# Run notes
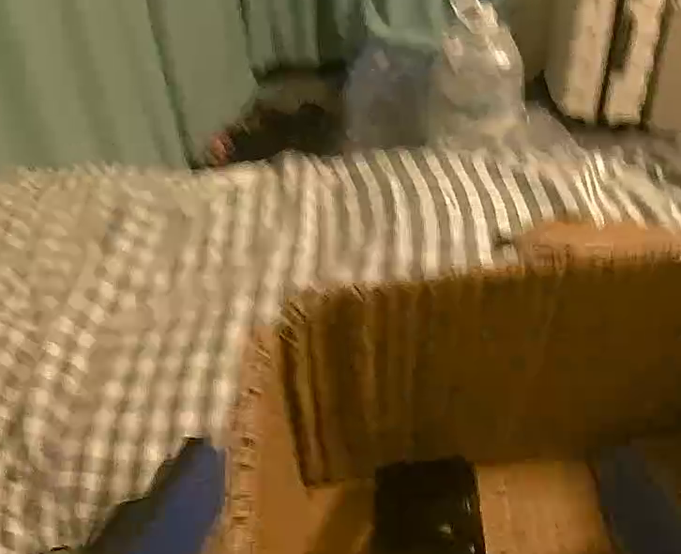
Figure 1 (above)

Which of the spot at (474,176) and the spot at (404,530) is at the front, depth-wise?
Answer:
The spot at (404,530).
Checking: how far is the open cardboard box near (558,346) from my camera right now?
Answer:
Around 8.6in.
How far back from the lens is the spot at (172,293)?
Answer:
Its depth is about 15.5in.
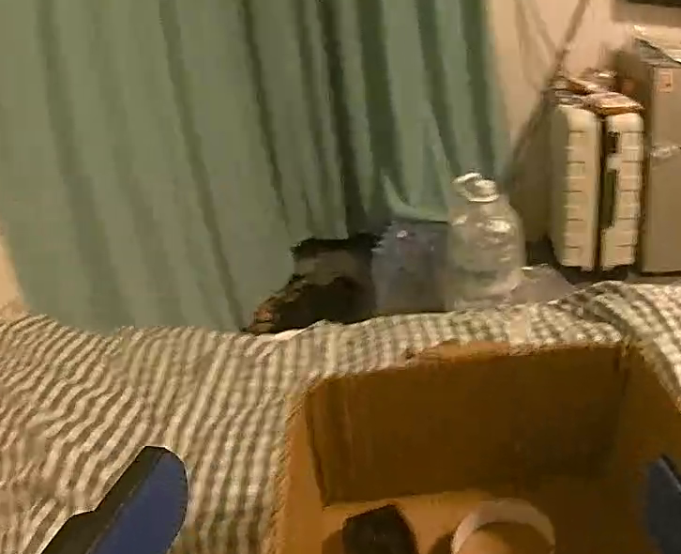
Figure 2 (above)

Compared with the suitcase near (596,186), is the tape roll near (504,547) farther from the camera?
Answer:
No.
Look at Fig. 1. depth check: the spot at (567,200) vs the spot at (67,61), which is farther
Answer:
I think the spot at (67,61).
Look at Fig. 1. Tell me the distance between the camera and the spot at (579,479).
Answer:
That's 10.9in.
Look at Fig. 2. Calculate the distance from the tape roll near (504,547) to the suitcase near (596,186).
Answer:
Roughly 66.2in.
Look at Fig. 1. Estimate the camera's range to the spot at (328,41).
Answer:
Around 81.8in.
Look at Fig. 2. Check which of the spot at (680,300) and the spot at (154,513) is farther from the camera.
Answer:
The farther one is the spot at (680,300).
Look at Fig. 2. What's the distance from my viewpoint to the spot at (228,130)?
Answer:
About 75.2in.
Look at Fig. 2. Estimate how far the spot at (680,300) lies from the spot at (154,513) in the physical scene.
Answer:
Roughly 27.5in in a straight line.
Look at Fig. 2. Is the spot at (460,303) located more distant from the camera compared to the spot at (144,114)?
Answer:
Yes.
